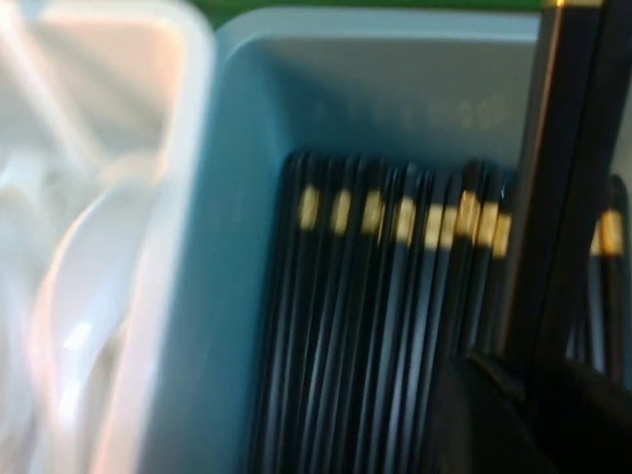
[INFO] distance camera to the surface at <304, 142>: 11.8 in
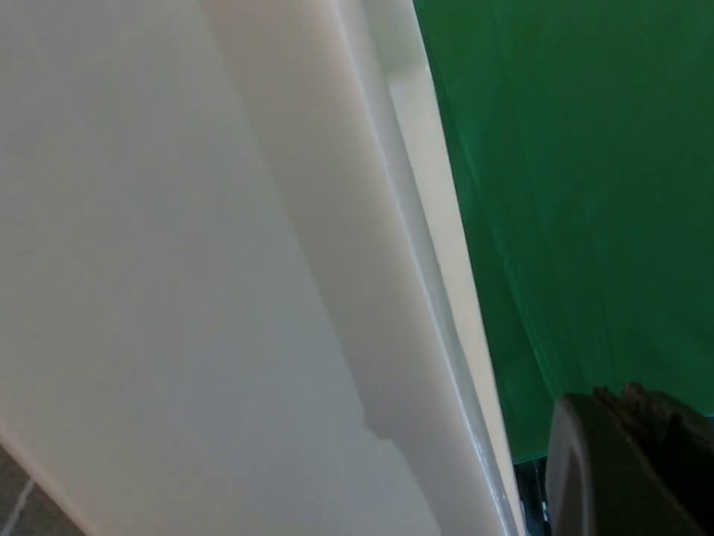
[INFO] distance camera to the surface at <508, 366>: 32.8 in
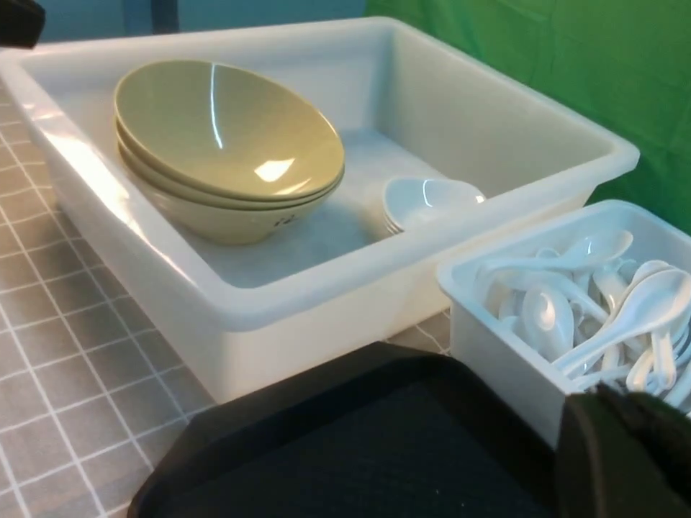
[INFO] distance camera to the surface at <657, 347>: 19.5 in
